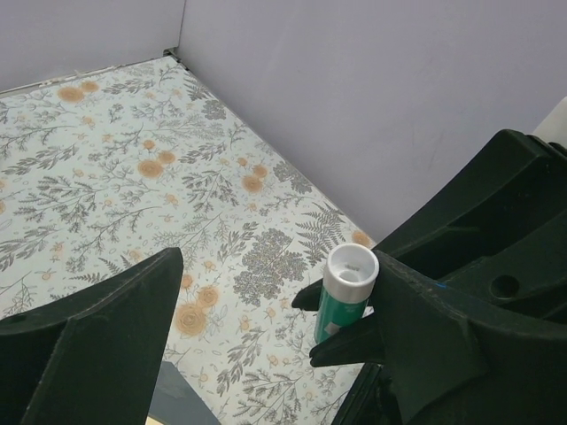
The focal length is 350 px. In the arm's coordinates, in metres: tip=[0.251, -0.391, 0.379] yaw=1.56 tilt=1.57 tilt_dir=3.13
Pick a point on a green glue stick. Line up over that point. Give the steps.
Green glue stick: pixel (353, 267)
Where the gripper would land: (153, 409)
Offset right in the image: about 0.022 m
Offset up in the image: about -0.013 m (as if seen from straight overhead; perspective puts the point's pixel above the landing spot)
Image right, in the arm's axes = (cos(yaw), sin(yaw)) = (cos(1.56), sin(1.56)) = (0.011, 1.000)
Image up, in the arm's axes = (-sin(yaw), cos(yaw)) = (-1.000, 0.011)
Move = offset right * image right + offset up * image up = 0.022 * (0.011, 1.000) + (-0.013) * (-1.000, 0.011) = (0.013, 0.022) m
New position = tip + move = (0.251, -0.391) + (0.013, 0.022) = (0.264, -0.369) m
Distance to move = sqrt(0.013^2 + 0.022^2) = 0.026 m
Lined up before the move (within 0.02 m)? 0.026 >= 0.02, so no
